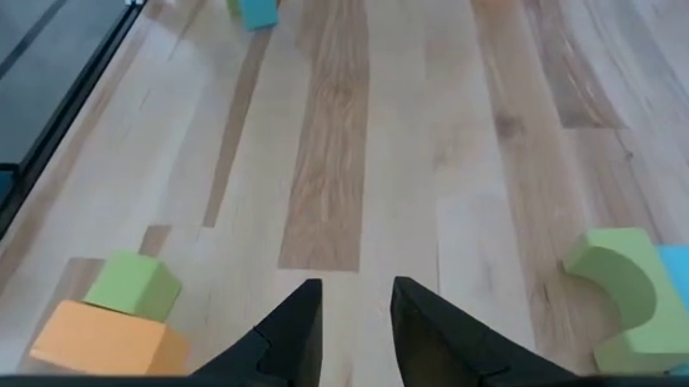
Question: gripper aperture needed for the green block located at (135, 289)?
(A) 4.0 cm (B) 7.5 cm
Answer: A

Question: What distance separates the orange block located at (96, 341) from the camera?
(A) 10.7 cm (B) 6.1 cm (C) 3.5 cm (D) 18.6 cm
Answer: D

